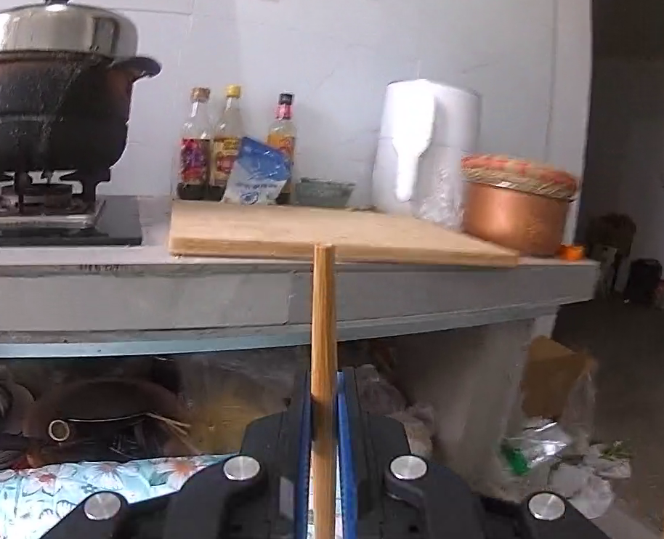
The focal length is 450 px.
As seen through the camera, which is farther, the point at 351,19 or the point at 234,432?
the point at 351,19

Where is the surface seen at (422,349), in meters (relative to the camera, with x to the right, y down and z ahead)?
(0.181, 0.160, 0.869)

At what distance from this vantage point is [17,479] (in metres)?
0.394

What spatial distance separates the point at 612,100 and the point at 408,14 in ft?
14.254

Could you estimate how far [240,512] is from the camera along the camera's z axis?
68 millimetres

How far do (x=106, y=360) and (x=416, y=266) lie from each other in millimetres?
625

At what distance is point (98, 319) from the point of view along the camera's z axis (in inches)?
15.07

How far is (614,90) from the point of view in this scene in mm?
3978

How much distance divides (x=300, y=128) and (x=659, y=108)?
4.567 m

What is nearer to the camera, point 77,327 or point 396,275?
point 77,327

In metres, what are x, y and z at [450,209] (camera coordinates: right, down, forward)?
(0.214, -0.108, 0.780)

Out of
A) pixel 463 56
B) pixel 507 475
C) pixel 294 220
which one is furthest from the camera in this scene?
pixel 463 56

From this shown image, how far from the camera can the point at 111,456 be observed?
532mm

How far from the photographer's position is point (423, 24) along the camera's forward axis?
1.079m

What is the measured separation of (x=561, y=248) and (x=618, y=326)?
119.82 inches

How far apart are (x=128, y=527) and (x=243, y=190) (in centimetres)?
84.2

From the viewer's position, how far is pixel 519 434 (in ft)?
3.021

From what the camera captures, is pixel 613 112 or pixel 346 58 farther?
pixel 613 112

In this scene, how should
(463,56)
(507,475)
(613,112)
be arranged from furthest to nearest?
(613,112) > (463,56) > (507,475)

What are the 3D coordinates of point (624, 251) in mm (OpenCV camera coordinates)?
(3120, -196, 4024)

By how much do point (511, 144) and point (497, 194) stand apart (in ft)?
2.509

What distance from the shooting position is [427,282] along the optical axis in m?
0.547

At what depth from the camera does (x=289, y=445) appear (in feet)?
0.279
